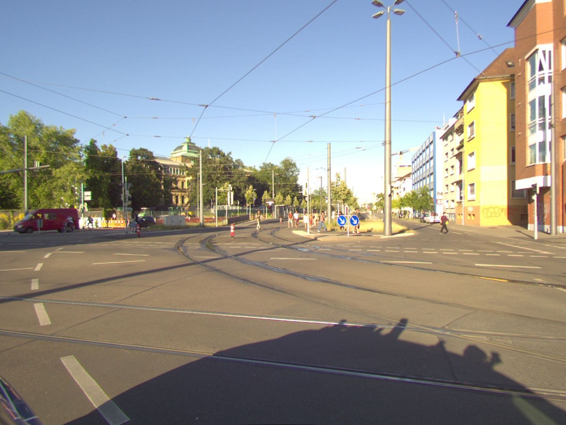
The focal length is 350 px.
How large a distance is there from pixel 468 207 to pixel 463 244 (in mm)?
26868

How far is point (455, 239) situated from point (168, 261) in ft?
54.5

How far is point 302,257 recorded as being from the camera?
1187 cm

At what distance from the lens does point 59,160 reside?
230ft

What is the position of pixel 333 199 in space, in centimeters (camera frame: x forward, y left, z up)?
(4435, -633, 154)

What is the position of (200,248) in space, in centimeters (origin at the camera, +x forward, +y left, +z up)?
(1602, 375, -157)

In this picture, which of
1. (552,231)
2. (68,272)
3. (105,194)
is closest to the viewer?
(68,272)

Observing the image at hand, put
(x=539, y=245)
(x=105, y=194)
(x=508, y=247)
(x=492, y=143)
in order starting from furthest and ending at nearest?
(x=105, y=194) > (x=492, y=143) > (x=539, y=245) > (x=508, y=247)

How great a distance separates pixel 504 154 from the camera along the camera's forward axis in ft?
119

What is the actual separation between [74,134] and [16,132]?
9.89m

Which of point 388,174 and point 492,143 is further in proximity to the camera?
point 492,143

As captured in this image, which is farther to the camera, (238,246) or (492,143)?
(492,143)

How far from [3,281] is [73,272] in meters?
1.52

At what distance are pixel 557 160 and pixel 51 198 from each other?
258 ft

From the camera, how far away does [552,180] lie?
2291cm

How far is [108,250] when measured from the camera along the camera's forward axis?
15.0m

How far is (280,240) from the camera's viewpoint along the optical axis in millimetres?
20268

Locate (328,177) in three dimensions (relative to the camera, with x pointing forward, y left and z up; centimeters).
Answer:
(3597, -464, 347)

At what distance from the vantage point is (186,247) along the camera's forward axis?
1707 cm

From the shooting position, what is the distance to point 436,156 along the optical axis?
72.8 metres

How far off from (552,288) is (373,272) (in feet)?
11.3

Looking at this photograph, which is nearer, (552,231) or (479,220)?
(552,231)

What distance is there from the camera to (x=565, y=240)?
18.9 m
